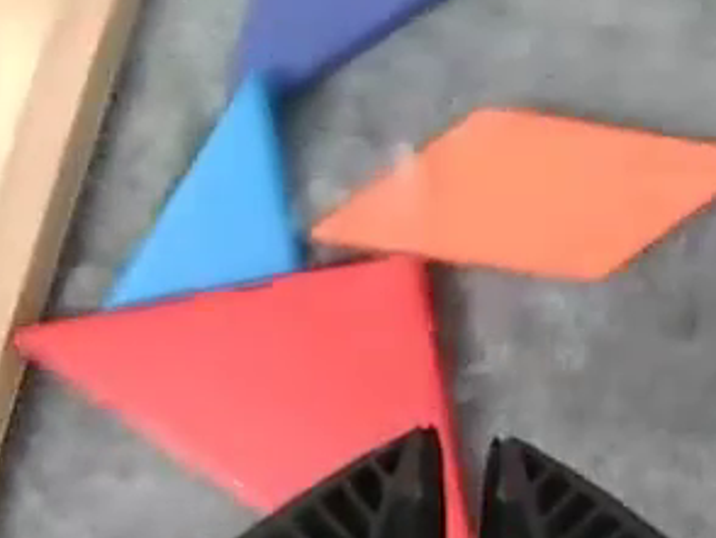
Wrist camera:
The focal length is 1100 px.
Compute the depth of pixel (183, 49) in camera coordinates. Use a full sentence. The distance from the camera to pixel (183, 49) is 206 millimeters.
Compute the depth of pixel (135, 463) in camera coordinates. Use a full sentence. The distance from the camera to pixel (135, 463) is 198 millimeters.
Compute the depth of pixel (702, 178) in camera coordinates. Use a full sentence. The distance from the camera to pixel (702, 178) is 175 millimeters.
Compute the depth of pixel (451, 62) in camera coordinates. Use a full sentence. The distance from the camera to pixel (451, 62) is 195 millimeters.
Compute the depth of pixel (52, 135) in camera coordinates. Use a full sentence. The distance from the camera to pixel (52, 135) is 205 millimeters.
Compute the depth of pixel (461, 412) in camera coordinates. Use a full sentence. The distance from the camera to pixel (461, 412) is 187 millimeters.
